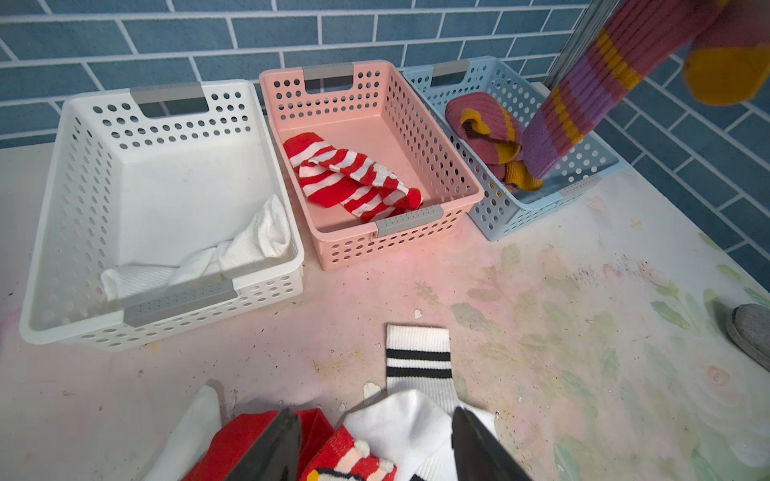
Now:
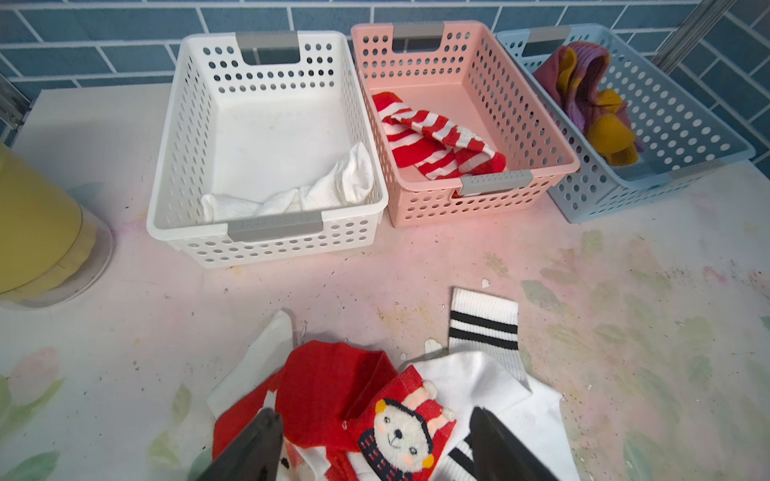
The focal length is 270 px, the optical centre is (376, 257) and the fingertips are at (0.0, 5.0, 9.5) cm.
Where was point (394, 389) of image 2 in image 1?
[325, 457]
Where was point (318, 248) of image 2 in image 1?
[243, 308]
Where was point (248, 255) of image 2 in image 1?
[161, 331]
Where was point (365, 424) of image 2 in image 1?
out of view
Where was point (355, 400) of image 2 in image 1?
[289, 473]
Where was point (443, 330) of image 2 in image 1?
[381, 370]
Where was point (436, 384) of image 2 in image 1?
[374, 434]
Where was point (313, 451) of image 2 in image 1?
out of view
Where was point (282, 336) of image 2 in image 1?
[207, 415]
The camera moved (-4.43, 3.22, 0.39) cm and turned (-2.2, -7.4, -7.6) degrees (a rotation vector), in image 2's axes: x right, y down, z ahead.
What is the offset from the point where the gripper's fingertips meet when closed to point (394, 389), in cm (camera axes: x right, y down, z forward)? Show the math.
Match in image 1: (325, 457)
Lens distortion: small
Without the rotation = (325, 457) rotated by (2.2, 7.4, 7.6) degrees = (337, 432)
Disparity in x = 337 - 394 = -57 px
Pixels from centre = 337 - 376 = -39 px
Depth = (focal length · move right - pixels from centre · move ahead) / disparity = (270 · (-4.43) - (-39) · 0.39) / (-57) = (-1196.1 - (-15.21)) / (-57) = -1180.89 / (-57) = 20.7 cm
Right of the camera ≈ 1.4 cm
Down from the camera ≈ 9.5 cm
From the fingertips = (right, down, depth) - fingertips = (1.4, 9.5, 20.7) - (0.0, 5.0, 9.5) = (1.4, 4.5, 11.2) cm
Between the fingers? no
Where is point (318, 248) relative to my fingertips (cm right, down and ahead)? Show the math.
Match in image 1: (243, 308)
Lens distortion: small
Without the rotation = (243, 308) rotated by (2.2, 7.4, 7.6) degrees = (280, 280)
Disparity in x = 280 - 318 = -38 px
Pixels from centre = 280 - 376 = -96 px
Depth = (focal length · move right - pixels from centre · move ahead) / disparity = (270 · (-4.43) - (-96) · 0.39) / (-38) = (-1196.1 - (-37.44)) / (-38) = -1158.66 / (-38) = 30.5 cm
Right of the camera = (x - centre x) · depth / focal length = (318 - 376) · 30.5 / 270 = -6.6 cm
Down from the camera = (y - centre y) · depth / focal length = (248 - 257) · 30.5 / 270 = -1.0 cm
From the fingertips = (right, down, depth) - fingertips = (-6.6, -1.0, 30.5) - (0.0, 5.0, 9.5) = (-6.6, -6.0, 21.0) cm
Between the fingers? no
